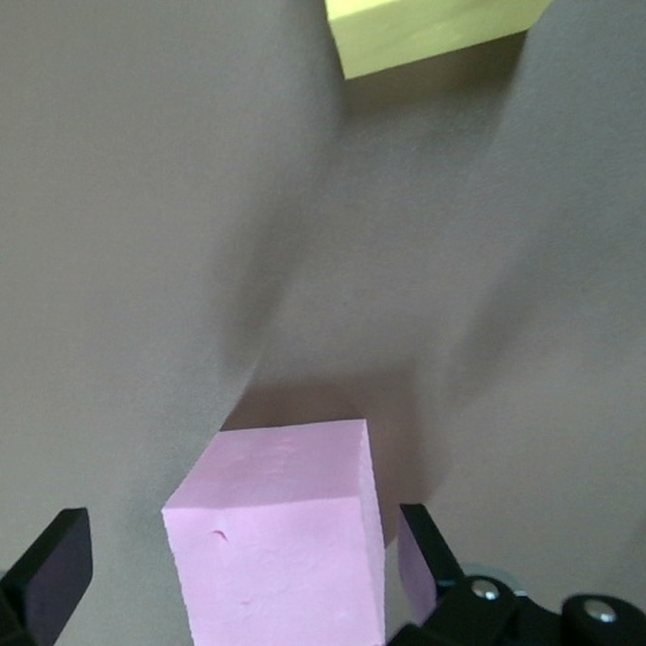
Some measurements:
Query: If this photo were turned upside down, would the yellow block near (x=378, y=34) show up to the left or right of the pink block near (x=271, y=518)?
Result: Left
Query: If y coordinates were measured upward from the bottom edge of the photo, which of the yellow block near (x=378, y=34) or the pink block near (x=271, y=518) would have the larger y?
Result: The yellow block
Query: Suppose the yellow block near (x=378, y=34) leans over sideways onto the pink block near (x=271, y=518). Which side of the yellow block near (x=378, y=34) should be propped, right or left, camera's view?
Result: Left
